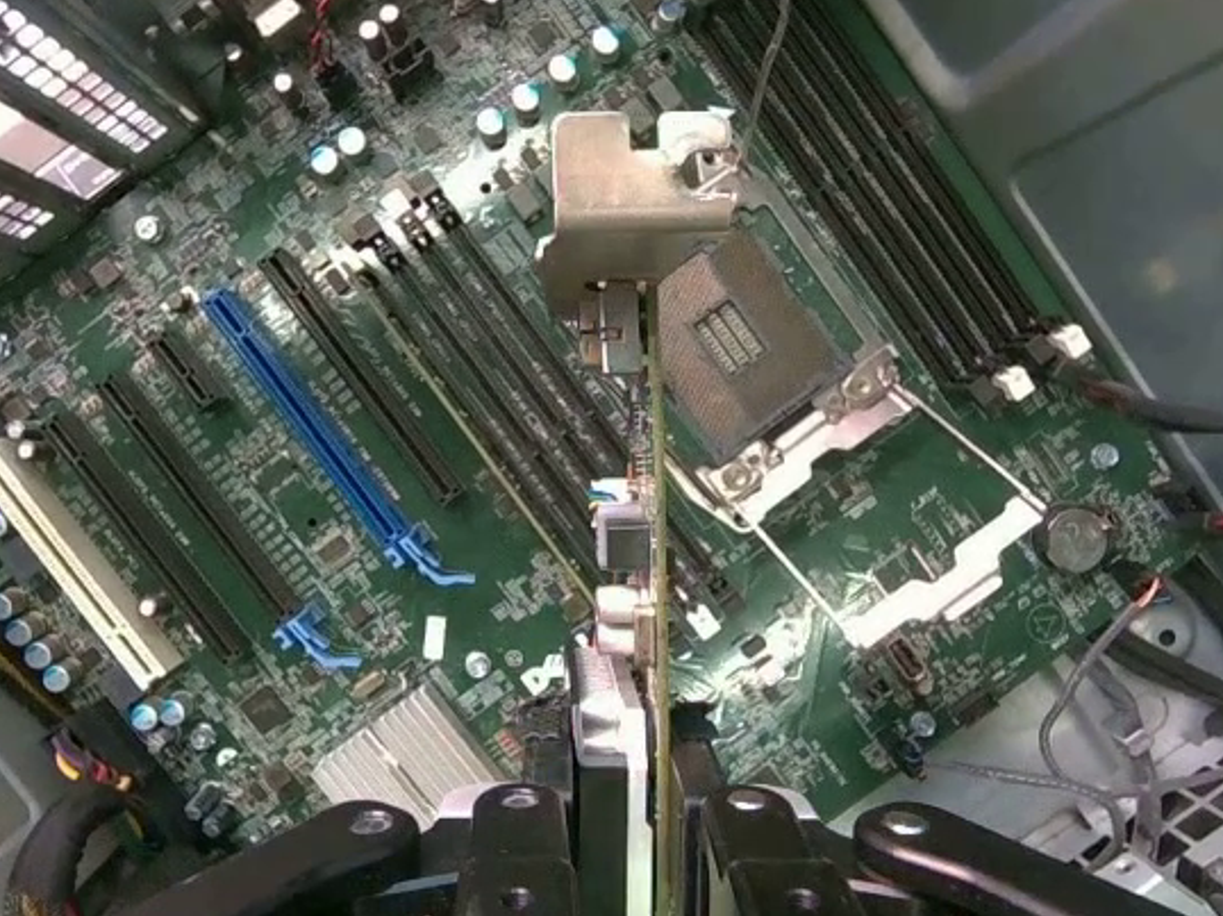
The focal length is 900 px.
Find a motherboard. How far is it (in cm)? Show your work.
Pixel: (280, 451)
Endpoints: (130, 717), (956, 152)
Size in the image = √((956 - 130)² + (717 - 152)²) = 1001 px
True size ≈ 30.4 cm
Depth = focal length · true size / size in the image = 900 · 30.4 / 1001 = 27.3 cm
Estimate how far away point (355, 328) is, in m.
0.269
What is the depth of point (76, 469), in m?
0.265
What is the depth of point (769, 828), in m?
0.105
